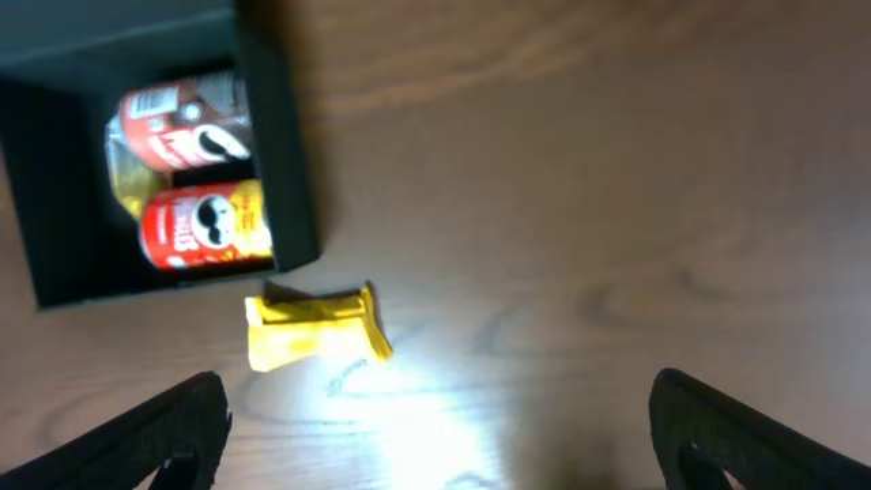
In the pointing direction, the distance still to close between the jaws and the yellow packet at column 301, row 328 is 225 millimeters.
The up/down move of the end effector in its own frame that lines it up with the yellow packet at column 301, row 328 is 142 millimeters down.
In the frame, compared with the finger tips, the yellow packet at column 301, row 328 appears higher.
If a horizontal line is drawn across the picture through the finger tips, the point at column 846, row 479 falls below it.
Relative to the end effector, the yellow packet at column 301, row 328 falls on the left.
